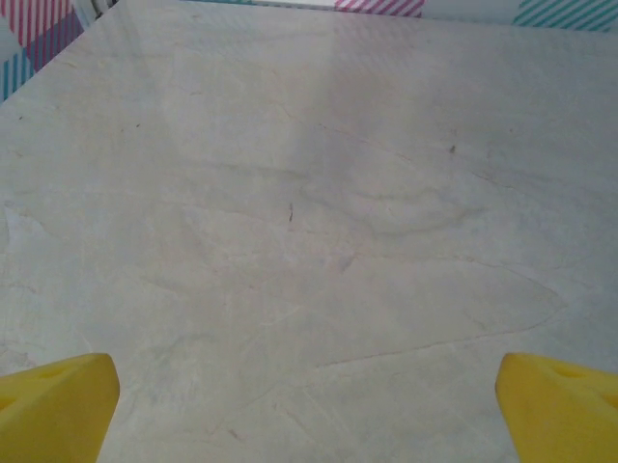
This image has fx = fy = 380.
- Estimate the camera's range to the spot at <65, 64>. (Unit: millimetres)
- about 304 mm
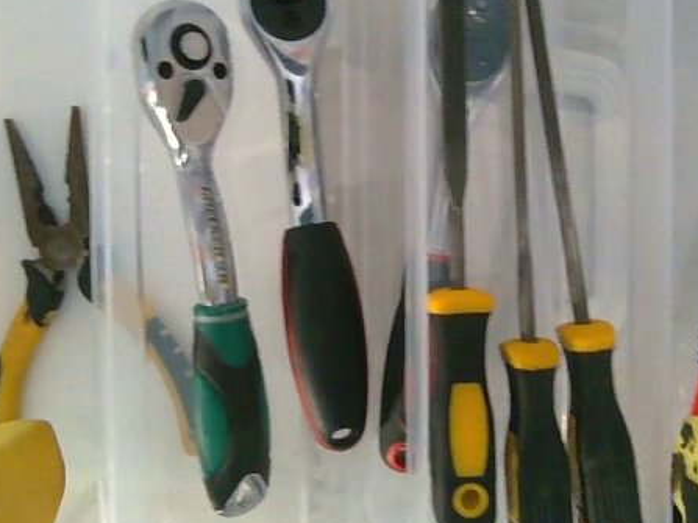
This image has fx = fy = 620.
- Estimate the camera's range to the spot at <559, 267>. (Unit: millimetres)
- about 157 mm
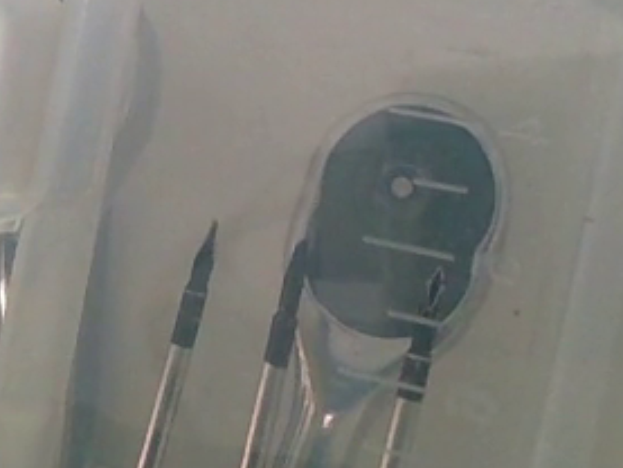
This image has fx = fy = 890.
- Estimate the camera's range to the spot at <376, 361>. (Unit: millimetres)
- about 185 mm
